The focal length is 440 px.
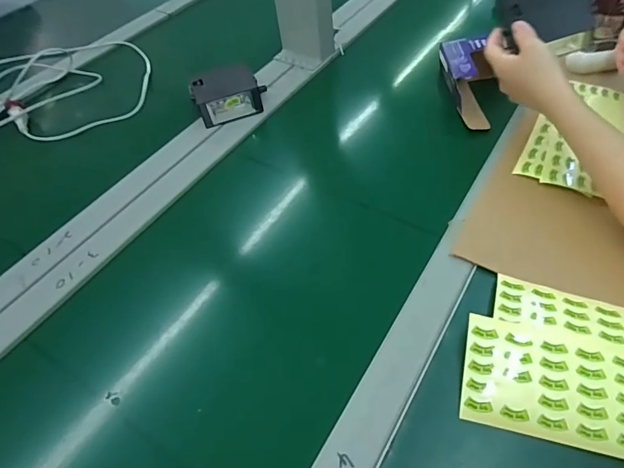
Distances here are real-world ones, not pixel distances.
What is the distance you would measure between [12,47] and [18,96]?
506 mm

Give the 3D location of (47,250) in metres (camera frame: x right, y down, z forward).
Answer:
(-0.297, 0.018, 0.514)

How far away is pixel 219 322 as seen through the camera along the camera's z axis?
4.132ft

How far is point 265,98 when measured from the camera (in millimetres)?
651

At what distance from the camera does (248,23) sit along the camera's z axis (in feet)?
3.724

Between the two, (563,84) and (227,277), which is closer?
(563,84)

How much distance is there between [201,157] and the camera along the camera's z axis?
23.49 inches

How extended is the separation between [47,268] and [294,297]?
83.3cm

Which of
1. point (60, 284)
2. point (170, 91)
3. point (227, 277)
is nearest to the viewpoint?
point (60, 284)

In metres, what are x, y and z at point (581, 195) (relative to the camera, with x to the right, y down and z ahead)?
(0.291, -0.042, 0.455)

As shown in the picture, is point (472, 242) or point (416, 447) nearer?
point (416, 447)

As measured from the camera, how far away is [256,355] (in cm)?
127.4

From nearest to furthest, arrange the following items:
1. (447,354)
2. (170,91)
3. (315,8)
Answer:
(447,354)
(315,8)
(170,91)

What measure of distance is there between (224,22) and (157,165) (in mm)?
671

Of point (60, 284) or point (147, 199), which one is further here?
point (147, 199)

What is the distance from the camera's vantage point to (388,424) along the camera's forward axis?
34.8cm

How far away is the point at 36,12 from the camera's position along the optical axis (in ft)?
3.661

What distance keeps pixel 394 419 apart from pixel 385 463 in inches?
1.24

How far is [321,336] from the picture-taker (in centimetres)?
130.9

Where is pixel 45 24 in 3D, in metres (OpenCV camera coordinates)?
(-0.679, -0.537, 1.139)

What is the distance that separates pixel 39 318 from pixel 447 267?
407 millimetres

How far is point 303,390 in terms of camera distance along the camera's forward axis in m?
1.305

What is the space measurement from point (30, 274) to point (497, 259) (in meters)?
0.493
